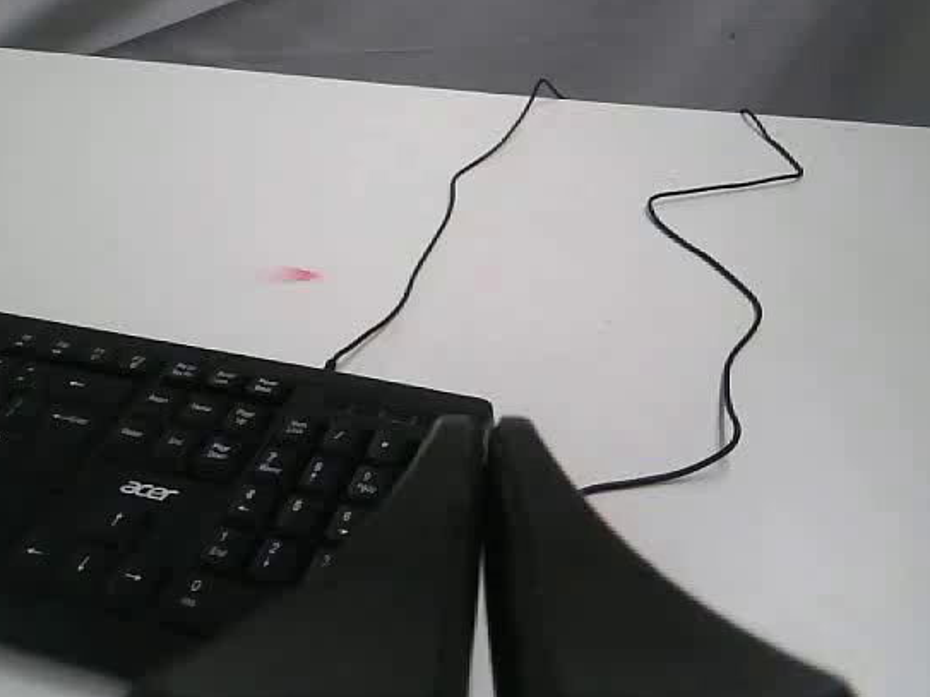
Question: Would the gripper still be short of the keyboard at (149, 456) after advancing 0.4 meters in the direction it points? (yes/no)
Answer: No

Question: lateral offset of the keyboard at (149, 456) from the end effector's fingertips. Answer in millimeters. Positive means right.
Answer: -124

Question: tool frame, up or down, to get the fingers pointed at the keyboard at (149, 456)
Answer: down

